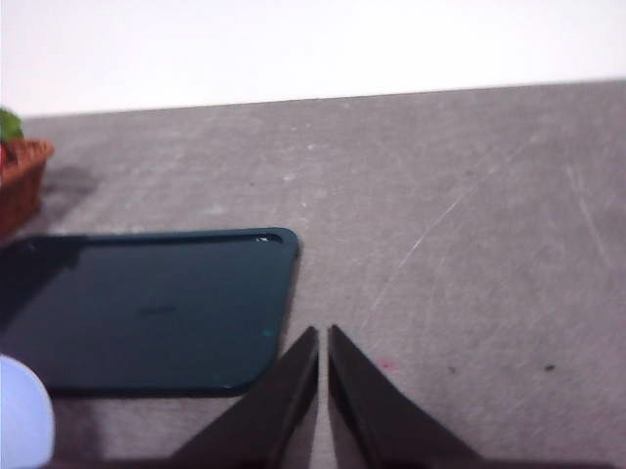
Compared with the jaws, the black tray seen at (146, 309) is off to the left.
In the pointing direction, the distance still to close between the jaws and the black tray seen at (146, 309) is 17.2 cm.
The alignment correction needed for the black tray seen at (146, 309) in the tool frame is 12.6 cm to the left and 9.4 cm down.
